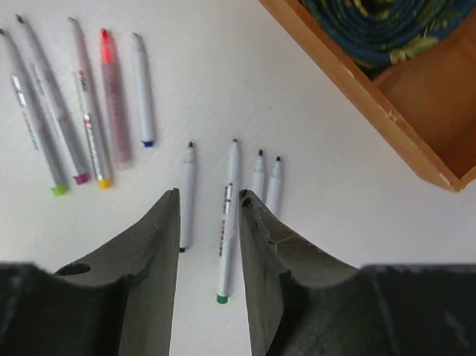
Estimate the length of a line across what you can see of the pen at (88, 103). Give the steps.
Real size ≈ 13.0 cm
Edges: (72, 17), (104, 189)
Apparent size = √((104 − 72)² + (189 − 17)²) = 175 px
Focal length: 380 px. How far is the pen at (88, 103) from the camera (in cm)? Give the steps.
Depth = focal length × real size / apparent size = 380 × 13.0 / 175 = 28.2 cm
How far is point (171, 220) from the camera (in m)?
0.118
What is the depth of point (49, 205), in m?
0.301
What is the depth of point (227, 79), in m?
0.280
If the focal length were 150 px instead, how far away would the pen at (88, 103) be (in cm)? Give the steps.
Depth = focal length × real size / apparent size = 150 × 13.0 / 175 = 11.1 cm
